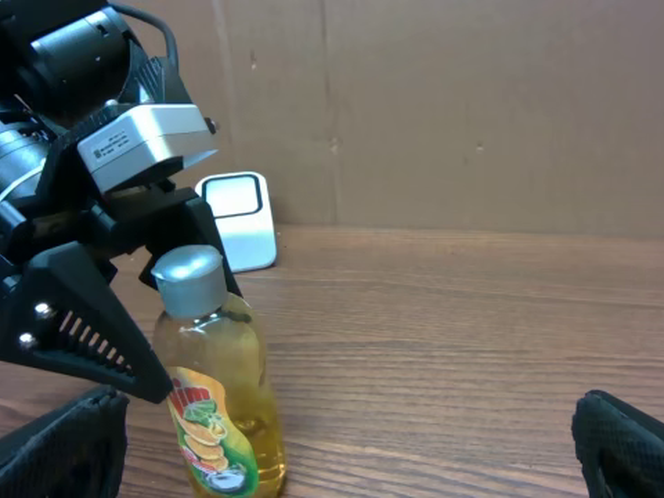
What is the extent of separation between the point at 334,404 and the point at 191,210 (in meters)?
0.182

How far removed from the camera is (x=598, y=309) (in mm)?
421

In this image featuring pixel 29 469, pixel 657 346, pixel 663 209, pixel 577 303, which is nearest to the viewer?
pixel 29 469

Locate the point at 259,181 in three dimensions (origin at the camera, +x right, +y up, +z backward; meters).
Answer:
(-0.092, 0.086, -0.584)

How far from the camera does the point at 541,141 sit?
535 millimetres

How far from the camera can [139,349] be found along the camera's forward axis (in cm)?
19.8

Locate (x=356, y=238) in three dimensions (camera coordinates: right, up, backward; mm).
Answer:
(34, 14, -613)

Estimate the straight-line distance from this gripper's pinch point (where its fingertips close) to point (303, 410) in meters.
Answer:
0.263

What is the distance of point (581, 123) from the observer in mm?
514

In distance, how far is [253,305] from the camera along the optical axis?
478 millimetres

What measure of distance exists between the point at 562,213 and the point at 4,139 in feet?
1.874

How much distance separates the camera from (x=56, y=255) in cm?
18.6

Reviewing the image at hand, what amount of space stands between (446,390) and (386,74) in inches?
15.27

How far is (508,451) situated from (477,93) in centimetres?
40.9

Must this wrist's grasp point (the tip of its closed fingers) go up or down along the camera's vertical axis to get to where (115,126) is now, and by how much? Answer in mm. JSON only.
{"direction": "up", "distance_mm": 83}

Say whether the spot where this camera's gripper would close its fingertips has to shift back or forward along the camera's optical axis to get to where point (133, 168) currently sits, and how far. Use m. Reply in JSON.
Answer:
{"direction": "forward", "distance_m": 0.090}

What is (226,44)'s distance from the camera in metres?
0.589

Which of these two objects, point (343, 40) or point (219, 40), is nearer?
point (343, 40)

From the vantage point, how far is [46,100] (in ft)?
0.811

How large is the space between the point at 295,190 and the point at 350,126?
0.125m

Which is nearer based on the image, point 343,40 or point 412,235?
point 343,40

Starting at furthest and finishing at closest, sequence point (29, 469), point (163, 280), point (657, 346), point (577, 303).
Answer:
point (577, 303)
point (657, 346)
point (163, 280)
point (29, 469)

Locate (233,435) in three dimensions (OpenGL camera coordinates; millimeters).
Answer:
(-49, -93, -228)

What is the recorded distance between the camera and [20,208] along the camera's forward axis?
0.193 meters

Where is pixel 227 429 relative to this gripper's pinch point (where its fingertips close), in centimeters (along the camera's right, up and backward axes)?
(-5.7, -5.5, -13.1)

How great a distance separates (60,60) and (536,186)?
1.688ft

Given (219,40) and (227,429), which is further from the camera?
(219,40)
